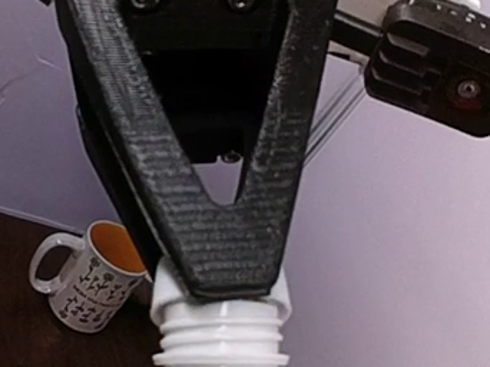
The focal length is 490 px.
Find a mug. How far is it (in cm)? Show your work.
Position in the image: (102, 270)
Endpoints: (53, 235), (122, 304)
Apparent span = √((122 - 53)² + (304 - 235)²) = 98 px
Physical span ≈ 11.5 cm
Distance = focal length × physical span / apparent span = 490 × 11.5 / 98 = 57.5 cm
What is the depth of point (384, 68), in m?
0.133
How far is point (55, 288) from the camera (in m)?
0.563
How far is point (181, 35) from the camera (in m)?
0.102
